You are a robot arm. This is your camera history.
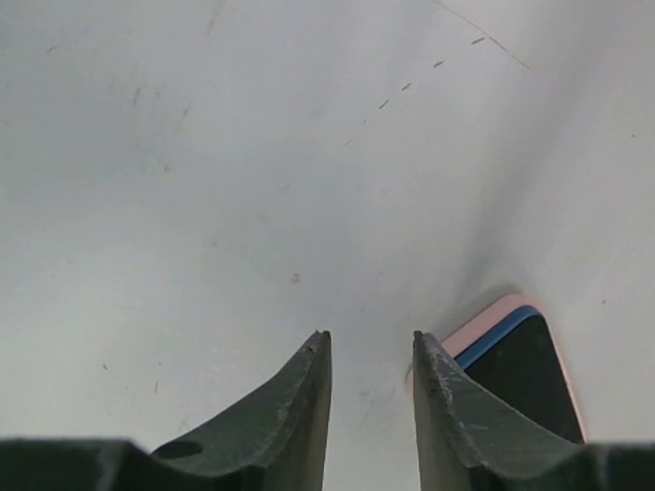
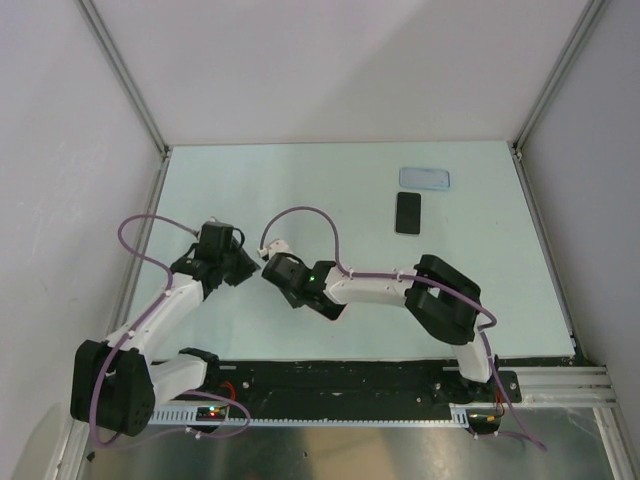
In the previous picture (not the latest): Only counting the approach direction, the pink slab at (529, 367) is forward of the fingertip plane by 0.054 m.
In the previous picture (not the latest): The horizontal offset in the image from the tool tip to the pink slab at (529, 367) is 0.075 m right.
